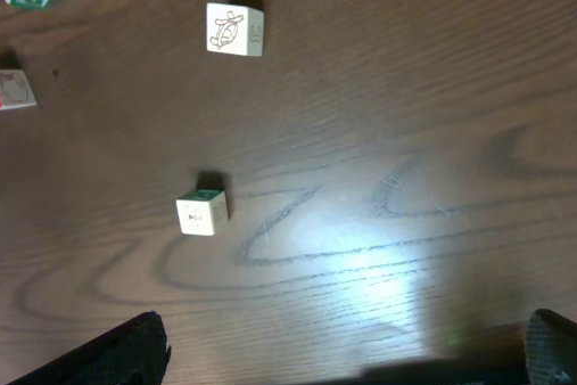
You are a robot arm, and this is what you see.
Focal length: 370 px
What left-right and up-down translation of the end effector aligns it with the white block at (6, 91), leaving depth alone?
left: 11.1 in, then up: 1.1 in
What's the range from the camera to the white block at (6, 91)?
12.1 in
